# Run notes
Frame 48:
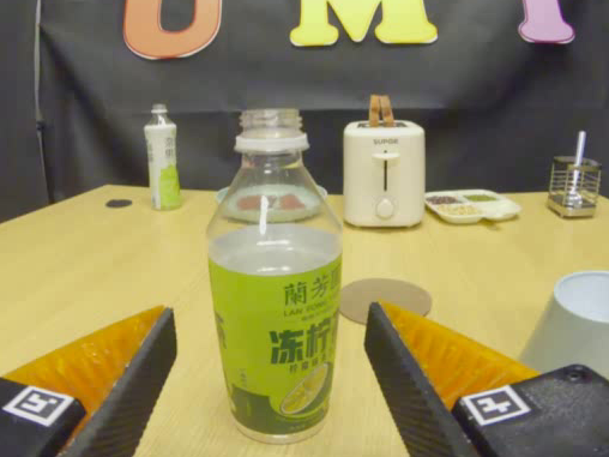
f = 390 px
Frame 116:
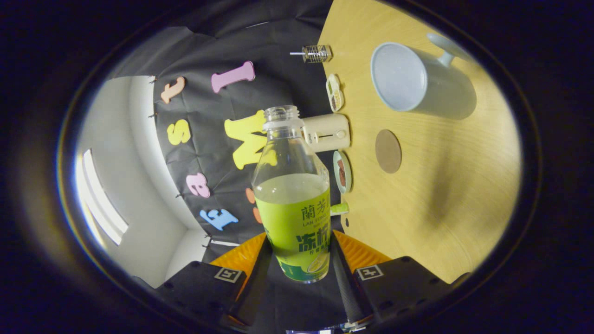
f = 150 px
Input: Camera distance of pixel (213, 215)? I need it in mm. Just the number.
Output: 1053
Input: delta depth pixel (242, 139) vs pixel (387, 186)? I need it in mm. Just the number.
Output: 453
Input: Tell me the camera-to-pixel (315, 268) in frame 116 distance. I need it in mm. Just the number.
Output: 114
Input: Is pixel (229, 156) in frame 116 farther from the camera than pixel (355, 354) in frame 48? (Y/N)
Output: Y
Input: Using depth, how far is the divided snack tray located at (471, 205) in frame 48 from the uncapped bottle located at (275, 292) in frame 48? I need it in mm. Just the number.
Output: 581
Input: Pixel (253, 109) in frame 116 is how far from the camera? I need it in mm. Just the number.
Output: 721
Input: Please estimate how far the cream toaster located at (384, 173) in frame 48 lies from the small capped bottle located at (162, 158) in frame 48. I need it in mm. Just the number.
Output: 392
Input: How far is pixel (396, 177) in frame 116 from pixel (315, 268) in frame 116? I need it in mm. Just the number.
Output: 283
